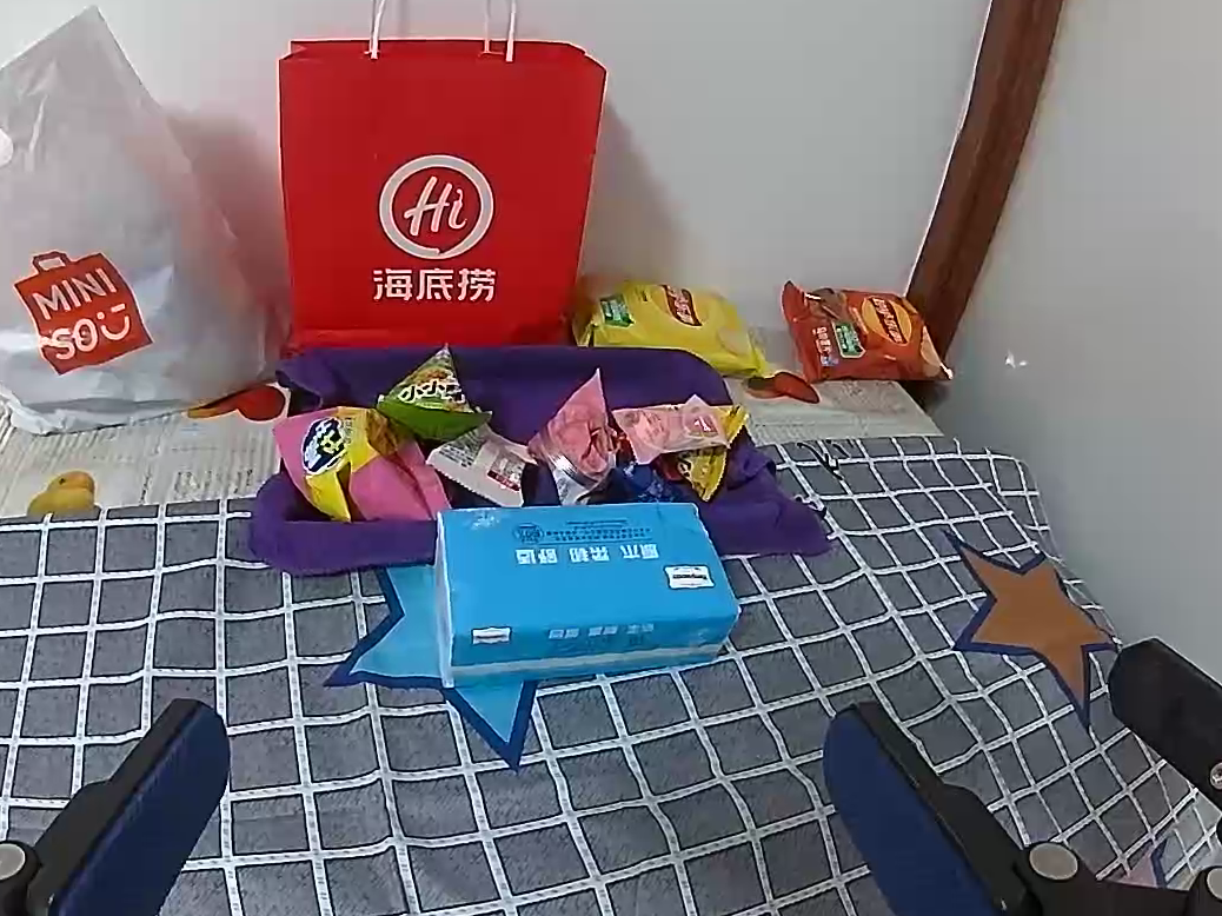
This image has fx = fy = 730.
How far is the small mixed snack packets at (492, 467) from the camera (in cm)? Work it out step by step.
Physical size ≈ 5.6 cm
Edge pixels: (447, 444), (522, 483)
Size in pixels = √((522 − 447)² + (483 − 444)²) = 85 px
Distance from the camera = focal length × physical size / size in pixels = 730 × 5.6 / 85 = 48.1 cm
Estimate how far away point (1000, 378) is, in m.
0.680
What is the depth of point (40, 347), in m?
0.450
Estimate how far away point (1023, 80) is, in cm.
53.3
